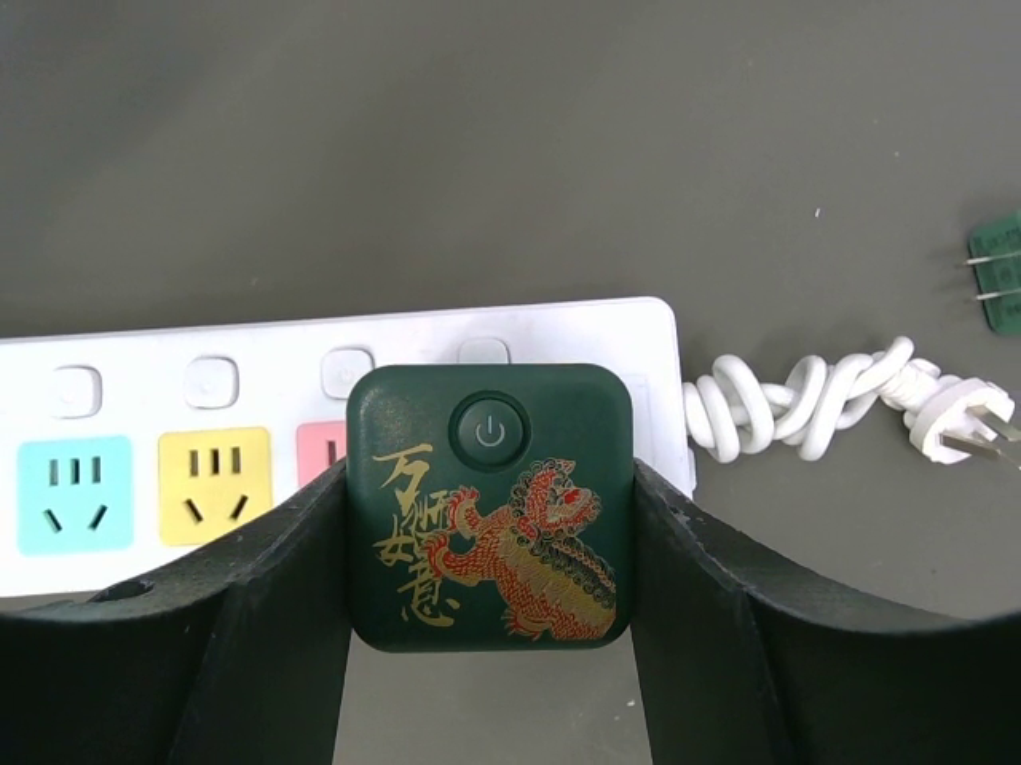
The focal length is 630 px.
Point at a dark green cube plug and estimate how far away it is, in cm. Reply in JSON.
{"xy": [490, 474], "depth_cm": 11.9}
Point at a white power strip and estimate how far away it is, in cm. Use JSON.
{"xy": [115, 418], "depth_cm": 18.6}
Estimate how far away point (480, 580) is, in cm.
12.0
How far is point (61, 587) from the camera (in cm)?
18.2
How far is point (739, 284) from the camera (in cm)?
22.5
